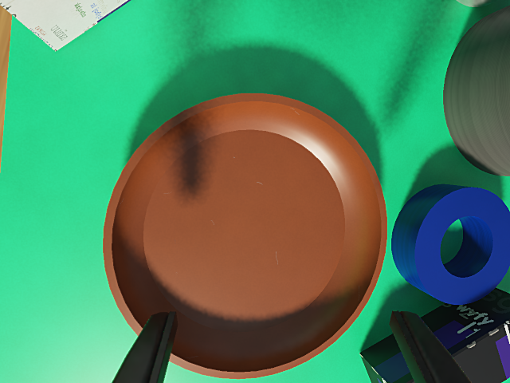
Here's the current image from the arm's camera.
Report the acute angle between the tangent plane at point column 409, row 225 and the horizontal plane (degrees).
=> 90°
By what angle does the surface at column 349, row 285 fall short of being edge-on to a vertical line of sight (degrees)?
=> 39°
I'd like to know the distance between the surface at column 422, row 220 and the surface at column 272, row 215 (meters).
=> 0.07 m
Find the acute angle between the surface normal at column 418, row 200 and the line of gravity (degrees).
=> 90°
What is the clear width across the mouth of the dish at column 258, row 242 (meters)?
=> 0.12 m
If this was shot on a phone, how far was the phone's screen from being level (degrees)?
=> 14°
